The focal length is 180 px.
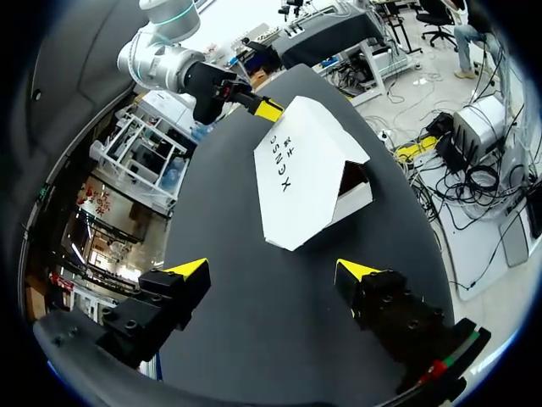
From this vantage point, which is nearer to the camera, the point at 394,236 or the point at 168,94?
the point at 394,236

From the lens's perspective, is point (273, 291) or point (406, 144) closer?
point (273, 291)

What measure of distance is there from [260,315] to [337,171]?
0.21 meters

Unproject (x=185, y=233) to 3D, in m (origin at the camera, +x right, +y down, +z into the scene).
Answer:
(-0.262, 0.103, 0.483)

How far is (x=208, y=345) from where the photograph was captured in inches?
9.36

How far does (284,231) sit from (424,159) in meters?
1.00

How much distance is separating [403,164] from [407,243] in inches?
37.75

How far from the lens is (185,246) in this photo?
1.470 feet

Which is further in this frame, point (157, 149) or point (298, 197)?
point (157, 149)

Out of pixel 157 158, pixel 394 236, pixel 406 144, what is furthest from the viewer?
pixel 157 158

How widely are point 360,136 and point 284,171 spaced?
136 mm

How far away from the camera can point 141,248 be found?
154.73 inches

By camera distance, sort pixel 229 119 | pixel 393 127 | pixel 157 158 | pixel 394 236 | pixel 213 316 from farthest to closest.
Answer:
1. pixel 157 158
2. pixel 393 127
3. pixel 229 119
4. pixel 213 316
5. pixel 394 236

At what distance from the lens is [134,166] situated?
240.0 cm

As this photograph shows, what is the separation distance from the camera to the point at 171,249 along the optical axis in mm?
508

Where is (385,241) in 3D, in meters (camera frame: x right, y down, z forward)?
(0.122, 0.045, 0.162)

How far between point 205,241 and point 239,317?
0.674 ft

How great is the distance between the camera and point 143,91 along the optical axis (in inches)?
126.79

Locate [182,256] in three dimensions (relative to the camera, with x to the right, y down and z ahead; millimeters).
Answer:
(-251, 159, 435)

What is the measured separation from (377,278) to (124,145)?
3726 mm

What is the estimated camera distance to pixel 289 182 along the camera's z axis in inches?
8.49

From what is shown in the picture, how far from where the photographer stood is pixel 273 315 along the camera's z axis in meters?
0.20

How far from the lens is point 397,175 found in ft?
0.59
